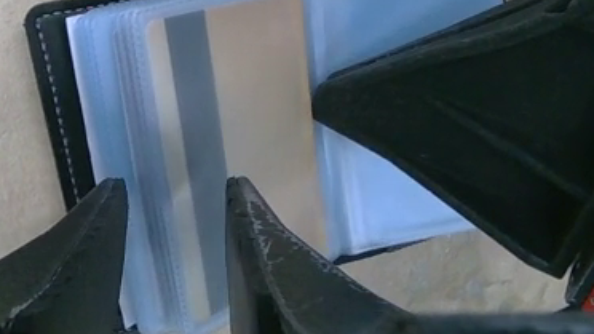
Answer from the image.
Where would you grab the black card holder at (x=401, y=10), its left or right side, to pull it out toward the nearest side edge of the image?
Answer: right
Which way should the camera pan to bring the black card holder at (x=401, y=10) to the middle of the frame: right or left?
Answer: right
